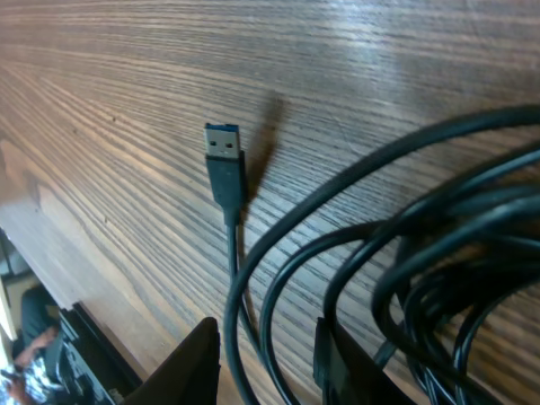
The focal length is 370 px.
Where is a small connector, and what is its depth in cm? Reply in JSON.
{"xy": [226, 156], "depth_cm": 13.2}
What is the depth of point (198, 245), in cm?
19.1
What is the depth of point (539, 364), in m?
0.094
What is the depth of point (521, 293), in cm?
9.2
